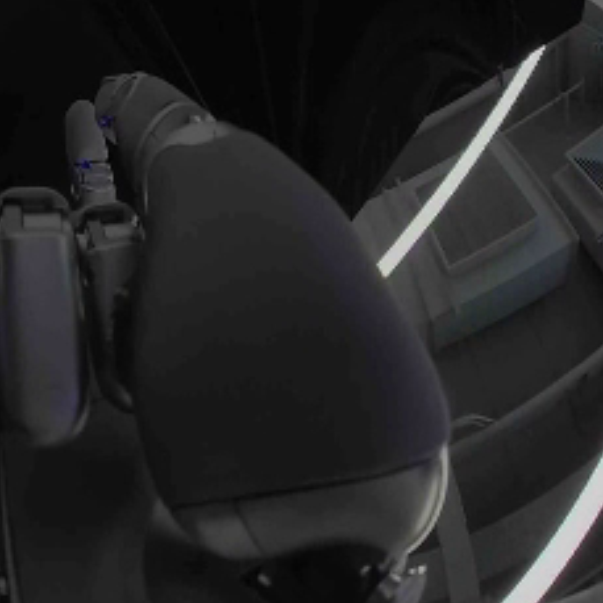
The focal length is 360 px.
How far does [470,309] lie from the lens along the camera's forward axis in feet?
8.079

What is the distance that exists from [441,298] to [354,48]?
170.2cm

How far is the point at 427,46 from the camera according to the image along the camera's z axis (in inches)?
44.65

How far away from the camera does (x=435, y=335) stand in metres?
2.509

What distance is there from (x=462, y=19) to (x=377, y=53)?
41.1cm

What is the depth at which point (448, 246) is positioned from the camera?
249.9 cm

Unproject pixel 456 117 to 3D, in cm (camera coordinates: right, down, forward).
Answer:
(139.5, -113.8, 280.9)

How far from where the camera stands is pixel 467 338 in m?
2.705

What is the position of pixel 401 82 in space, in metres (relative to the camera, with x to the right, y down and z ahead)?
(0.394, -0.592, 1.178)

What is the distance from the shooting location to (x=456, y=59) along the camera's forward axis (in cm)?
122.3

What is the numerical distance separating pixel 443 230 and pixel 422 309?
1.624 ft

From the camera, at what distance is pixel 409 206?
2536mm

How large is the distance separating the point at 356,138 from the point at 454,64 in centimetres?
47.8

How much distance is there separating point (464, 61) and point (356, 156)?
558mm

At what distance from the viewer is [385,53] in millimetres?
1083

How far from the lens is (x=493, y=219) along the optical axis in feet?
8.210

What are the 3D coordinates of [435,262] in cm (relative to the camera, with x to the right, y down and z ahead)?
(94.1, -17.8, 247.8)
